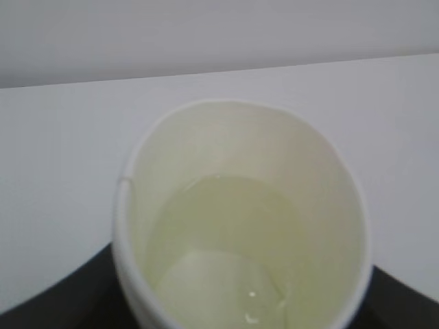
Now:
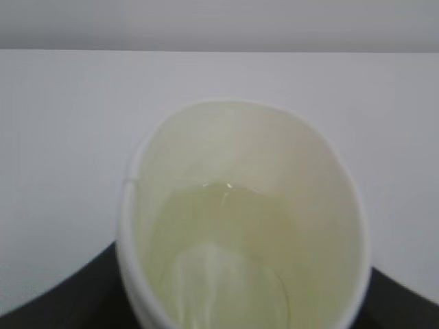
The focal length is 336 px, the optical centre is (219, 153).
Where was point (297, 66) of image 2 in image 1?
[171, 88]
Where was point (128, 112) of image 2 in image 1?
[6, 149]
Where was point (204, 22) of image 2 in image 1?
[82, 55]
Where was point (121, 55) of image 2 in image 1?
[1, 93]
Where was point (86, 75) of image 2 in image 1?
out of view
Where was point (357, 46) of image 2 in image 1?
[225, 65]
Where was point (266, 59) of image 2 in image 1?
[144, 84]
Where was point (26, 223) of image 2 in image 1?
out of view
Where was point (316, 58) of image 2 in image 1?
[189, 79]
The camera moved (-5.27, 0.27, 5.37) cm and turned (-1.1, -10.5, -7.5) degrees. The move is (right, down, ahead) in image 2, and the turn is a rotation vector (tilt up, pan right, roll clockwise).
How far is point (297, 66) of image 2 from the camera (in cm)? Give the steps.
Match in image 1: (171, 88)
Lens distortion: small
With the camera's turn undone = (171, 88) rotated by (1.1, 10.5, 7.5) degrees = (242, 80)
Parallax in x = 242 - 297 = -55 px
Pixels from centre = 242 - 219 = 23 px
Depth = (focal length * move right - pixels from centre * move ahead) / parallax = (336 * (-5.27) - 23 * 5.37) / (-55) = (-1770.72 - 123.51) / (-55) = -1894.23 / (-55) = 34.4 cm
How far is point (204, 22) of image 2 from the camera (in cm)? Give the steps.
Match in image 1: (82, 55)
Lens distortion: small
With the camera's turn undone = (82, 55) rotated by (1.1, 10.5, 7.5) degrees = (162, 41)
Parallax in x = 162 - 204 = -42 px
Pixels from centre = 162 - 219 = -57 px
Depth = (focal length * move right - pixels from centre * move ahead) / parallax = (336 * (-5.27) - (-57) * 5.37) / (-42) = (-1770.72 - (-306.09)) / (-42) = -1464.63 / (-42) = 34.9 cm
